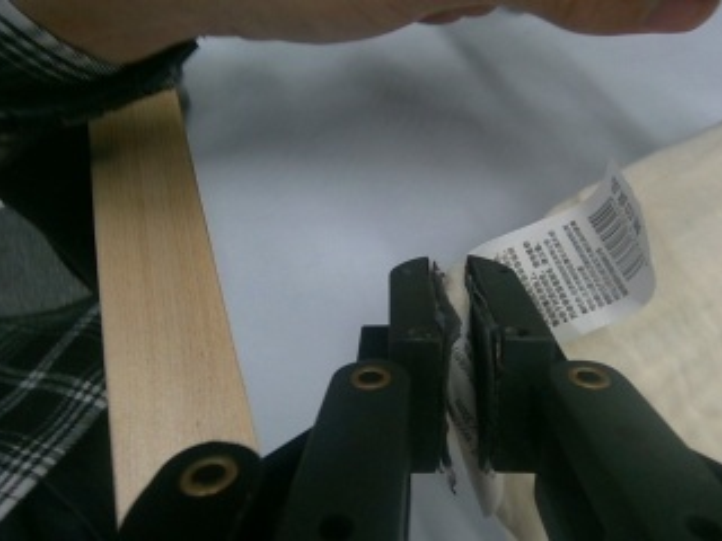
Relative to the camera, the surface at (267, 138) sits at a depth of 197 mm.
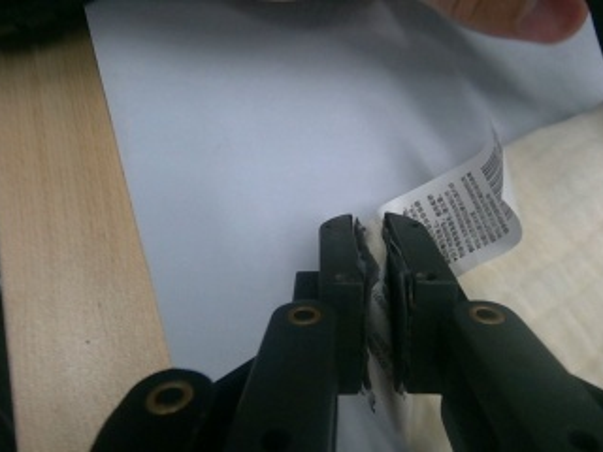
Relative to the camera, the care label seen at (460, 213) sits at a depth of 121 mm.
